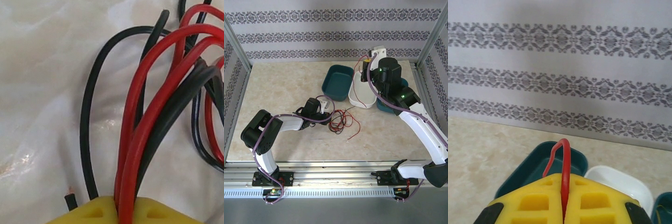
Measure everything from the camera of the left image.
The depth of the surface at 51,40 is 12.2 cm.
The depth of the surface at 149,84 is 13.8 cm.
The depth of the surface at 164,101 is 7.9 cm.
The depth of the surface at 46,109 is 11.6 cm.
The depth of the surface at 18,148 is 11.0 cm.
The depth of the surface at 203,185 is 14.1 cm.
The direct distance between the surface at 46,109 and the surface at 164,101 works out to 5.3 cm.
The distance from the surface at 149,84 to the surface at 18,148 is 6.1 cm.
